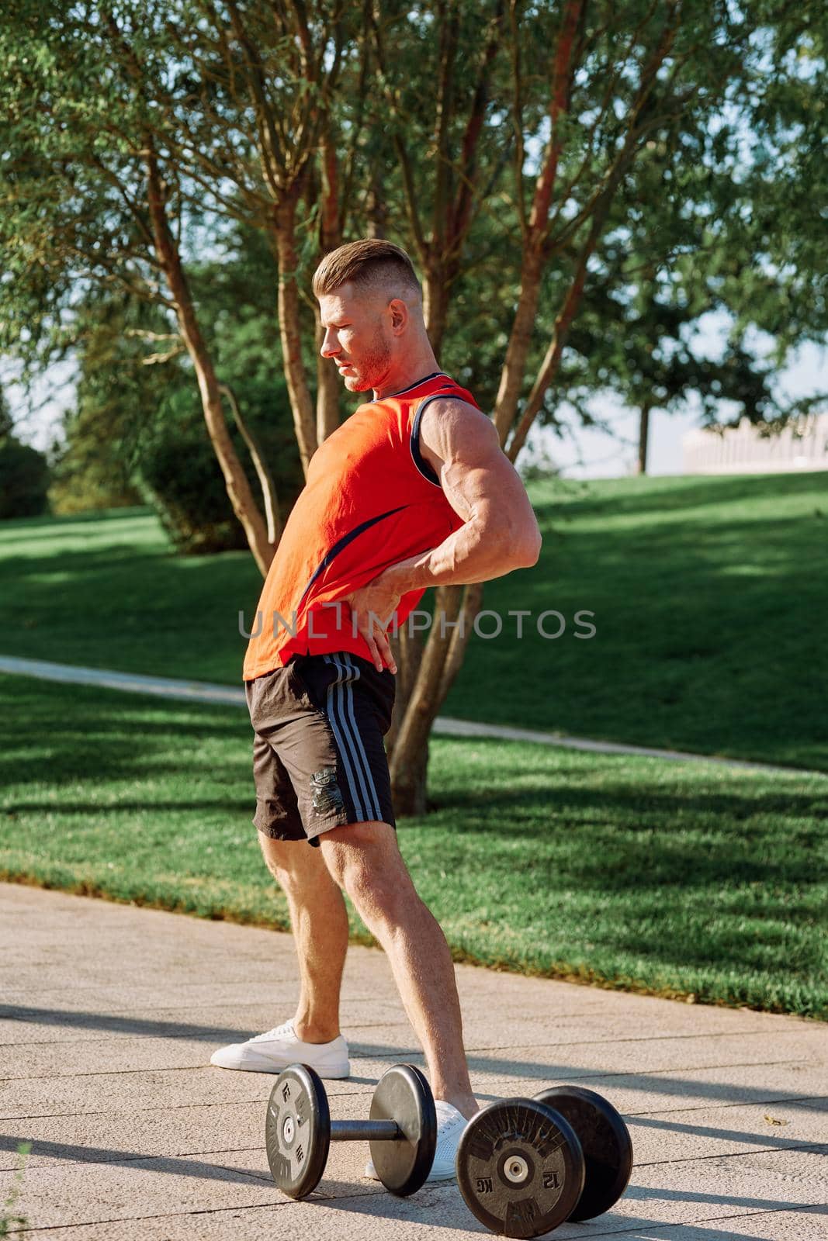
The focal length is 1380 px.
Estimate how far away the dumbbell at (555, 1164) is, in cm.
259.8
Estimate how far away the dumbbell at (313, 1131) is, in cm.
275.0
